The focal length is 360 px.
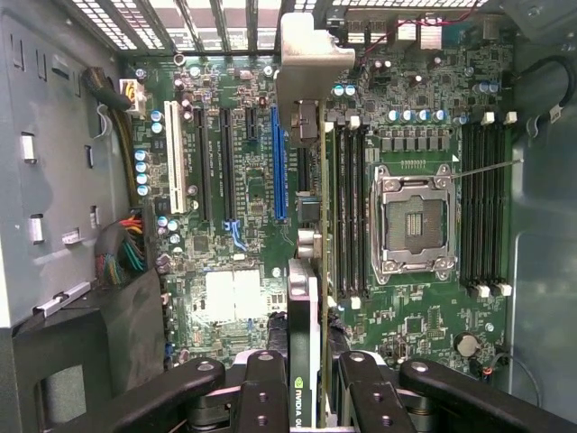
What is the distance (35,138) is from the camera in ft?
0.559

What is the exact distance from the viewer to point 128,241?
24.7cm

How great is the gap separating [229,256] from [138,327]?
94mm

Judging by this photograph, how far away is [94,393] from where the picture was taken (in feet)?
0.570

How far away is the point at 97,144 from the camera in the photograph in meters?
0.237

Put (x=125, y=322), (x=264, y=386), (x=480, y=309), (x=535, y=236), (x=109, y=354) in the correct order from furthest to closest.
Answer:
(x=480, y=309) → (x=535, y=236) → (x=125, y=322) → (x=109, y=354) → (x=264, y=386)

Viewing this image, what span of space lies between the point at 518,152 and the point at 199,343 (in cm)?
32.2

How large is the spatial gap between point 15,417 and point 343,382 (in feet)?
0.473

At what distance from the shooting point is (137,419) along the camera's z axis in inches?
2.99

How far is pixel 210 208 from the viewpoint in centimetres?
29.0

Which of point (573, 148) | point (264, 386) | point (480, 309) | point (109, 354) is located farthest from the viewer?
point (480, 309)

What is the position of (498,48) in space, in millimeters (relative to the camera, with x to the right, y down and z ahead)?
(180, -148, 300)

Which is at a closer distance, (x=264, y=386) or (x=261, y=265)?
(x=264, y=386)

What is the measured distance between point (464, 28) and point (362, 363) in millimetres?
295

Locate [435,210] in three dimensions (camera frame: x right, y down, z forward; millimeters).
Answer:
(128, -9, 307)

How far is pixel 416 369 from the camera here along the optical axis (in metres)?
0.098

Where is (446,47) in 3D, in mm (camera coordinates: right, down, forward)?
(134, -146, 295)

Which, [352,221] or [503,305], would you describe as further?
[503,305]

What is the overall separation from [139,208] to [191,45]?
5.05 inches

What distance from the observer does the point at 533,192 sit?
293mm

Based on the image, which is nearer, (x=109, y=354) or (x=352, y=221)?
(x=109, y=354)

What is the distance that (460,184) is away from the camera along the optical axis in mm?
309

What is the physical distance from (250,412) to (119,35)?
254 millimetres
